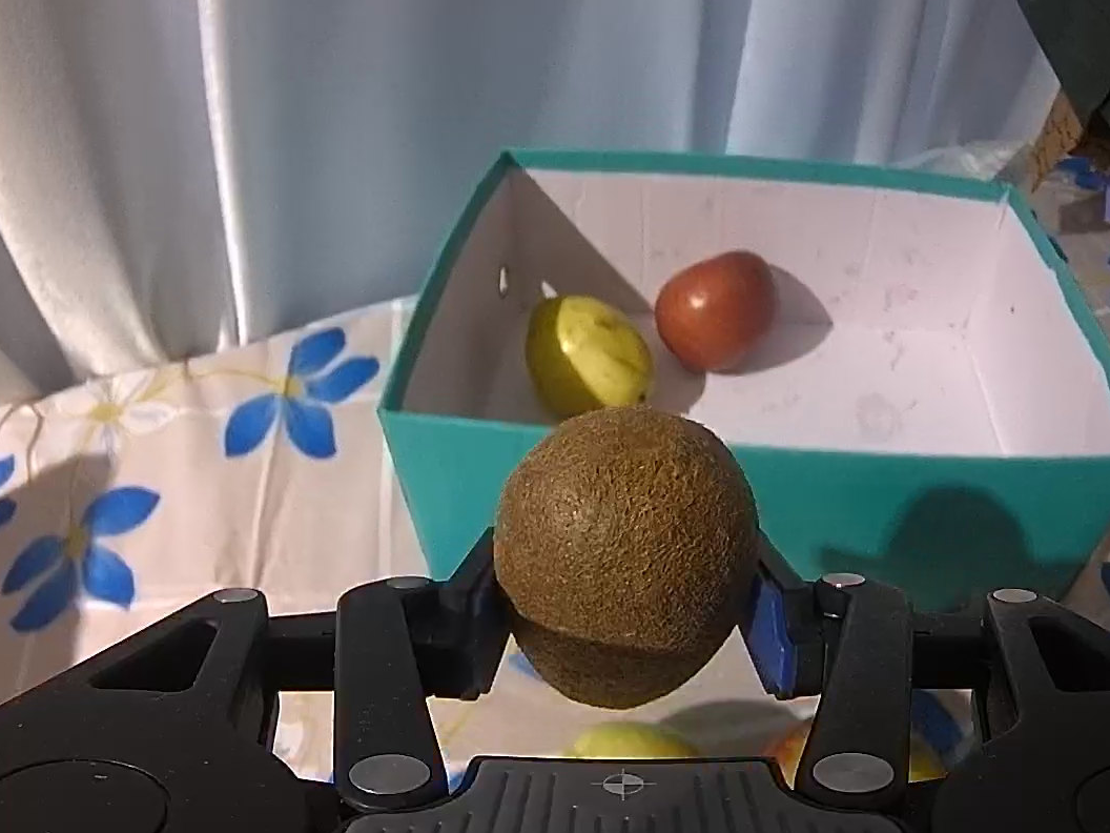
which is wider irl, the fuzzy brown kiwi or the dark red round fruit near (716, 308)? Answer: dark red round fruit
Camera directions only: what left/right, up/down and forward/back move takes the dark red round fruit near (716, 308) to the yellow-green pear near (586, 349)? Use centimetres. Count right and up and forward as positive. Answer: [-6.4, -2.1, -2.2]
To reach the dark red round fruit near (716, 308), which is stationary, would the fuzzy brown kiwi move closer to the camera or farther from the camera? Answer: farther
